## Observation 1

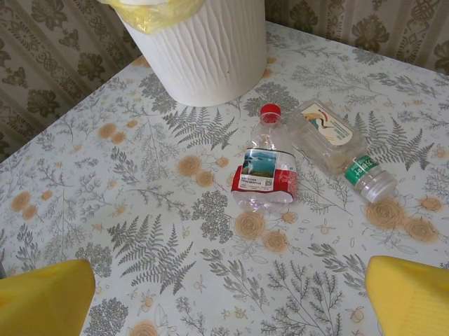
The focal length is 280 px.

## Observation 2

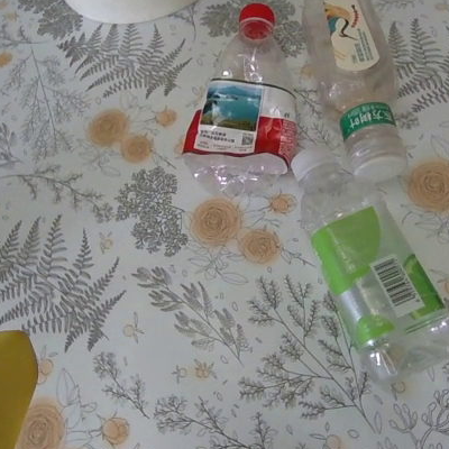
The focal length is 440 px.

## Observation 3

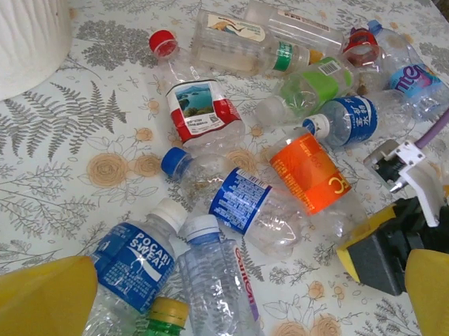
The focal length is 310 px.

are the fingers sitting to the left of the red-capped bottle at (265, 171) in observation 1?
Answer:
Yes
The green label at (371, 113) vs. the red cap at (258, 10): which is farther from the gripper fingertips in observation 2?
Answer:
The red cap
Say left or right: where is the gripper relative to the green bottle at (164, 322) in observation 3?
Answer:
Right
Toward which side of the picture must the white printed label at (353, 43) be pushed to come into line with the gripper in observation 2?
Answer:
Left
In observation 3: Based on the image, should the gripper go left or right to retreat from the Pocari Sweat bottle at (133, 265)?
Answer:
Right
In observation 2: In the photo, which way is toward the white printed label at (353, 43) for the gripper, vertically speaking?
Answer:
Up
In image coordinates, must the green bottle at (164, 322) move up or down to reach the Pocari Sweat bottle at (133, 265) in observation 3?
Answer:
Up
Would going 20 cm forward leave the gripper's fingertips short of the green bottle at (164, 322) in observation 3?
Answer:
No
